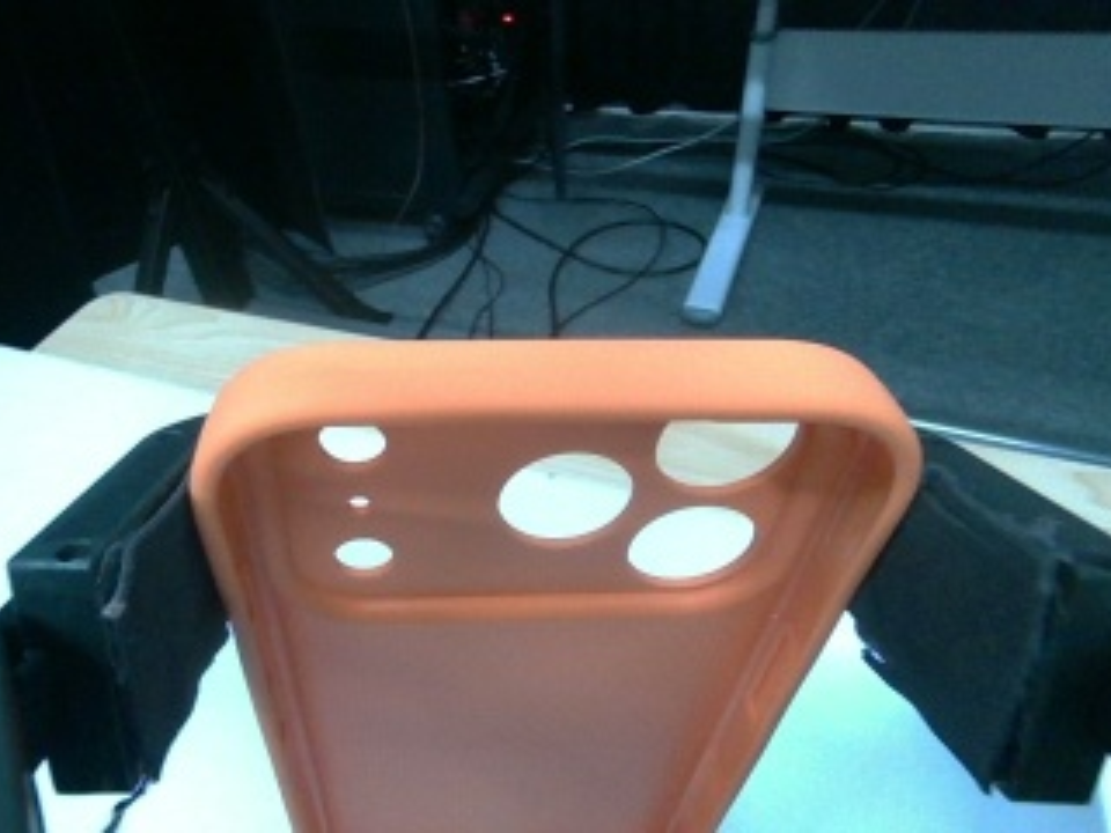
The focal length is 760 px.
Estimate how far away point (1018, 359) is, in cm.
126.2
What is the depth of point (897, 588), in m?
0.082
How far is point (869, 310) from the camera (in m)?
1.391
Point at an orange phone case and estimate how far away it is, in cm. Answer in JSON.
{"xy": [512, 682], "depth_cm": 9.7}
